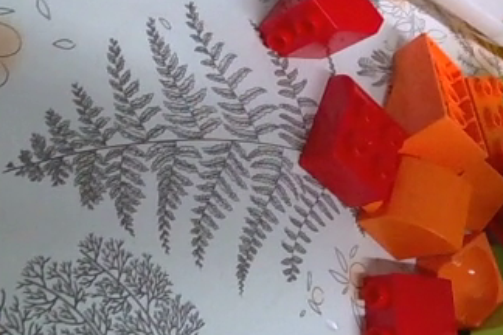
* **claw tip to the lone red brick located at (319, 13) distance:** 6 in.
